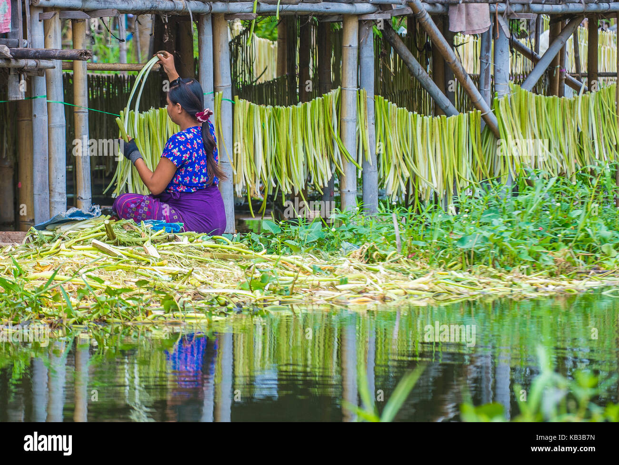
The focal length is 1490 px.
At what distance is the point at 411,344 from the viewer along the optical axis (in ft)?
20.0

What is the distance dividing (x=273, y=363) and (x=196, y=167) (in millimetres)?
4945

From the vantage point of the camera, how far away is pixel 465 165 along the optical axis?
512 inches

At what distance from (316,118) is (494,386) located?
25.2ft

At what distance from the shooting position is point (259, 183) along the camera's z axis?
12.1 meters

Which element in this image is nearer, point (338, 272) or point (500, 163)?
point (338, 272)

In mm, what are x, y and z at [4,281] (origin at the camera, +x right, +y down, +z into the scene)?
(-1425, 228, 6945)

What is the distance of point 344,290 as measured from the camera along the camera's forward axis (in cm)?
823

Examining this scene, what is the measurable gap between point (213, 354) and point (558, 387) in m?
1.62

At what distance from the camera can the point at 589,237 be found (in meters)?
9.81

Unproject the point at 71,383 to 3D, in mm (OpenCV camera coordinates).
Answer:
(-790, 502, 4937)

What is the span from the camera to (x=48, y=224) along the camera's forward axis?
9781mm

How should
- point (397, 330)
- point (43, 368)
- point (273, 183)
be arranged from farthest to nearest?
point (273, 183) > point (397, 330) > point (43, 368)

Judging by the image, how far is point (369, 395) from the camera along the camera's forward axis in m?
4.68

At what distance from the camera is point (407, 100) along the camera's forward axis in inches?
575

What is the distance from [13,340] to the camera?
20.4 feet

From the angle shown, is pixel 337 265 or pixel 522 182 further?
pixel 522 182

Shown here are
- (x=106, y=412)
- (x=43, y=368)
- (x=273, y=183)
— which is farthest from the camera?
(x=273, y=183)

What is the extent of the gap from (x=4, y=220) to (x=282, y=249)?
528cm

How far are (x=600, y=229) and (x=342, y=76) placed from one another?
333 cm

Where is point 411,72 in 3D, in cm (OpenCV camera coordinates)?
(94, -147, 1364)

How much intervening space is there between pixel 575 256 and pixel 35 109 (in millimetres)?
4056
